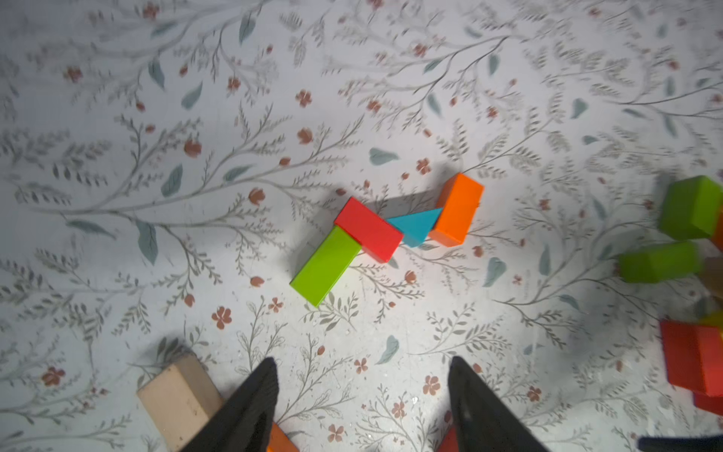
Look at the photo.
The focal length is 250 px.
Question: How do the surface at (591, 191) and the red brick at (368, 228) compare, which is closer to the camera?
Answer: the red brick at (368, 228)

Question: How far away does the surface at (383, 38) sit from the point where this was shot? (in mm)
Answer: 290 millimeters

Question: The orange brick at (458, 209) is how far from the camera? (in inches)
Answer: 9.3 inches

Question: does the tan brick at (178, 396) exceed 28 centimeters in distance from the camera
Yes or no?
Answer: no

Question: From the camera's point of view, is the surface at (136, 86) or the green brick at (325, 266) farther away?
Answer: the surface at (136, 86)

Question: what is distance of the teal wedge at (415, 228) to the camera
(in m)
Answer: 0.227 meters

